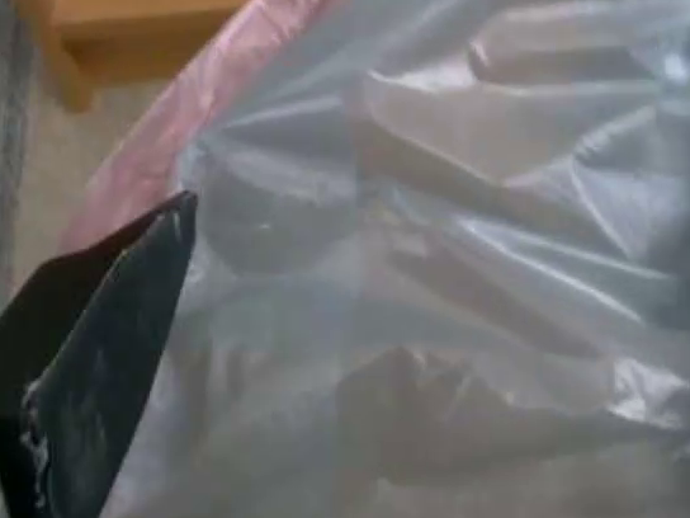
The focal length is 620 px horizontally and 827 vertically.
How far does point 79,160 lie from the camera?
0.435 metres

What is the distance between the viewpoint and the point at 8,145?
17.31 inches

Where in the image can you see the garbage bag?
(547, 160)

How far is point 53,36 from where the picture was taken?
0.393m

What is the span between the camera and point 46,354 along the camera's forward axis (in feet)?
0.262

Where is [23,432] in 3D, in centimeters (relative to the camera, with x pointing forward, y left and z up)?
(7.4, 3.6, -1.4)

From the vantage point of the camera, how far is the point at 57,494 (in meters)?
0.082

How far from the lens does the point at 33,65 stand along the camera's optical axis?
0.460 meters

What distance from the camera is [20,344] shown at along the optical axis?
0.270ft

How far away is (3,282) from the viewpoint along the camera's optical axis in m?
0.409
